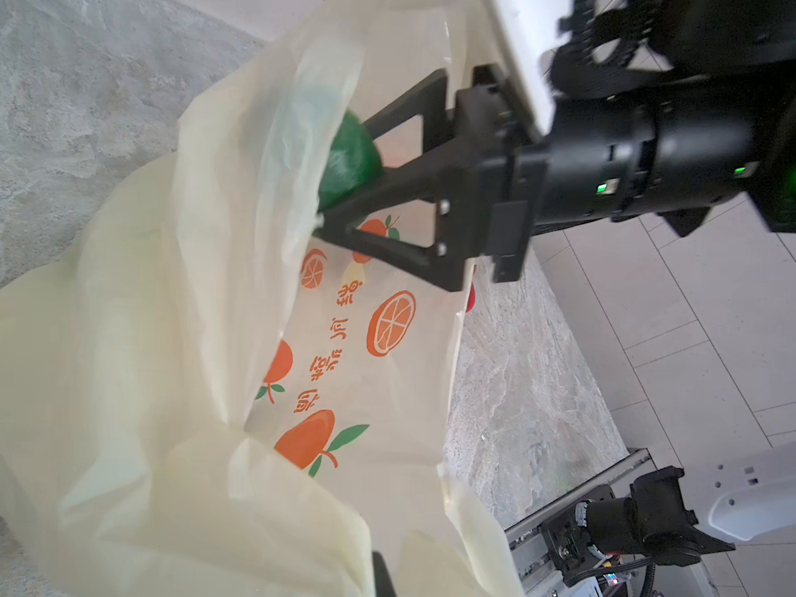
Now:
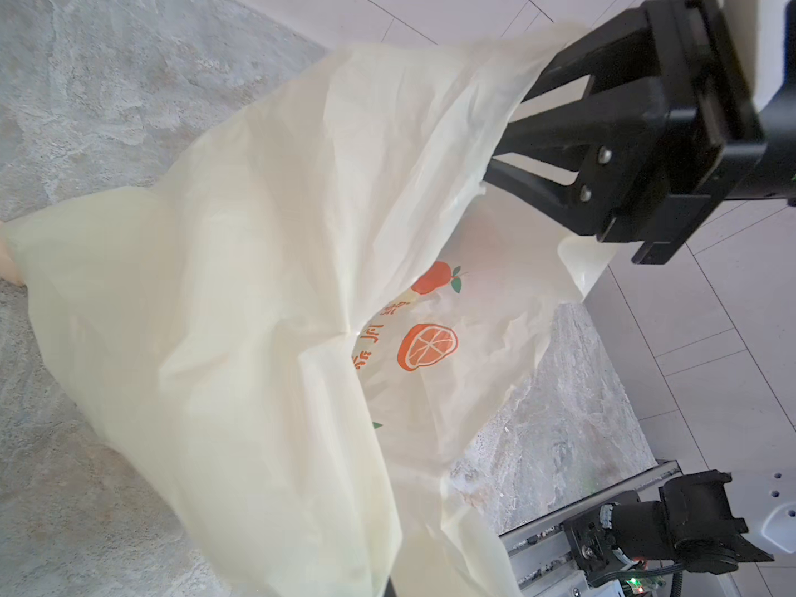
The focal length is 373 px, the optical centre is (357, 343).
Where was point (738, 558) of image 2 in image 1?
[702, 550]
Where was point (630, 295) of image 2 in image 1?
[600, 290]
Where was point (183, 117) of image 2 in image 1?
[138, 142]
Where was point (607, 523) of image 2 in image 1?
[582, 521]
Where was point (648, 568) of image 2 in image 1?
[621, 562]
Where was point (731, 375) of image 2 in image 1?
[695, 366]
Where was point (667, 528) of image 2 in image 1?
[636, 523]
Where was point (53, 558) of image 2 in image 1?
out of view
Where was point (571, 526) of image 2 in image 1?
[548, 528]
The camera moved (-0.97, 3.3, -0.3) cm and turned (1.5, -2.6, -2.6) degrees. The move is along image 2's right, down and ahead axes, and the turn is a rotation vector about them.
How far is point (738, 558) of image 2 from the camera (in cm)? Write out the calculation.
In image 1: (702, 550)
Lens distortion: small, but non-square pixels can throw off triangulation
Depth ≈ 37.6 cm
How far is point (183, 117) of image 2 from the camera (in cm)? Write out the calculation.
In image 1: (138, 142)
Lens distortion: small, but non-square pixels can throw off triangulation
Depth ≈ 37.3 cm
